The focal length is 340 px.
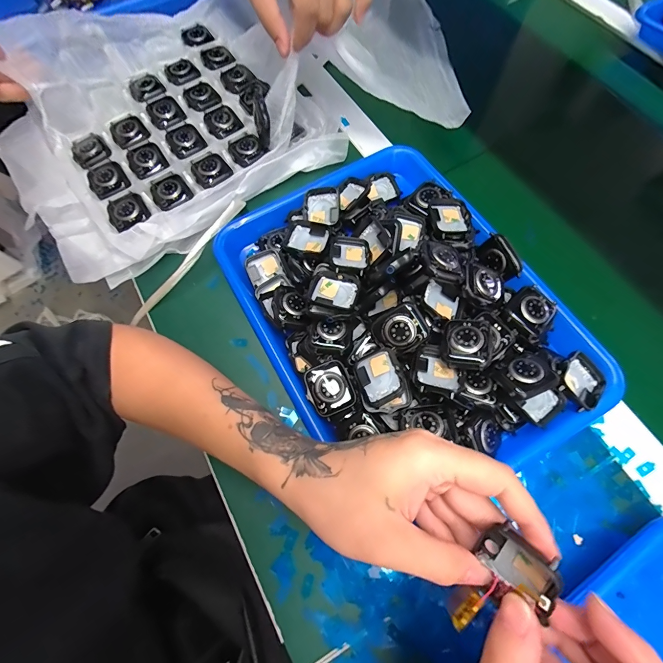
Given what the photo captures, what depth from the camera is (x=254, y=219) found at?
1.195 feet

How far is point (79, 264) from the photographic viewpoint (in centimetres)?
37.9

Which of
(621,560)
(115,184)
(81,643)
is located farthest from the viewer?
(115,184)

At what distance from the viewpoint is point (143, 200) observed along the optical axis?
36.6cm

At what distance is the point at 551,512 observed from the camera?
274 mm

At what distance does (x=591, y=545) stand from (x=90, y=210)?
0.56 metres

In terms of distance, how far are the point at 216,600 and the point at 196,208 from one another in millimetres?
391

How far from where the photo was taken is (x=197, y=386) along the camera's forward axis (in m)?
0.24

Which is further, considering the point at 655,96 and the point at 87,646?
the point at 655,96

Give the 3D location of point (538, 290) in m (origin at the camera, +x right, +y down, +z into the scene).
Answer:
(0.184, -0.036, 0.304)

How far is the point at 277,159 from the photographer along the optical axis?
379 millimetres

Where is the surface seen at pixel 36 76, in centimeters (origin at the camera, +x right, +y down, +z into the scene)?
(-34.0, -29.5, 39.7)

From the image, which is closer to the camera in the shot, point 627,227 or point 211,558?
point 211,558

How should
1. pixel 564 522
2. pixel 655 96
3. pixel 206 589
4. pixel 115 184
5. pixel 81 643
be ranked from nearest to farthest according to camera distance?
pixel 81 643 < pixel 564 522 < pixel 206 589 < pixel 115 184 < pixel 655 96

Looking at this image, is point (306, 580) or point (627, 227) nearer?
point (306, 580)

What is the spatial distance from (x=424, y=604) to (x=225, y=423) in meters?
0.20

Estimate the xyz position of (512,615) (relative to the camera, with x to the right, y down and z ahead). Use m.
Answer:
(0.086, 0.136, 0.164)

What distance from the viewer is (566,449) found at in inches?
11.45

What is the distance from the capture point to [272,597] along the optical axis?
0.27 m

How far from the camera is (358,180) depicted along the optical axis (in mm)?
376

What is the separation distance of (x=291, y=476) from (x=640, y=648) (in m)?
0.17

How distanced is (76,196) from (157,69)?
0.19 metres

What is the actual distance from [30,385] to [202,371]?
10.5cm
